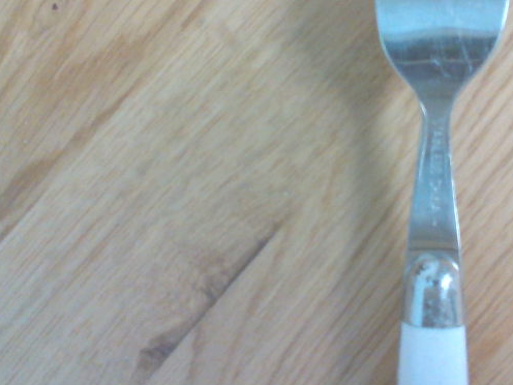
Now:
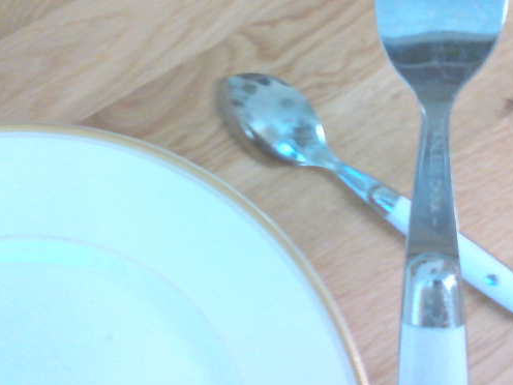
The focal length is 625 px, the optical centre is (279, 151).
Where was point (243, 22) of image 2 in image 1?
out of view
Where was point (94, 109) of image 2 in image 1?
out of view
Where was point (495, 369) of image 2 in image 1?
out of view
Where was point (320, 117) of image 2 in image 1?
out of view
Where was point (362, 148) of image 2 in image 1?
out of view
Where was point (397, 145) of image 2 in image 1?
out of view
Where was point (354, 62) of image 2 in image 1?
out of view
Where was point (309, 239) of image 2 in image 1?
out of view
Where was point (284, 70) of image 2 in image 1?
out of view
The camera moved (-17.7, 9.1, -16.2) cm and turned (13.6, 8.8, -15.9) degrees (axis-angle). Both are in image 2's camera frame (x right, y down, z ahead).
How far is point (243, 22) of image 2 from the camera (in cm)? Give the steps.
In image 1: out of view, so can't triangulate
Depth ≈ 29.0 cm
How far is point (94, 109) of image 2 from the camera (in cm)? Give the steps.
In image 1: out of view, so can't triangulate
Depth ≈ 27.0 cm
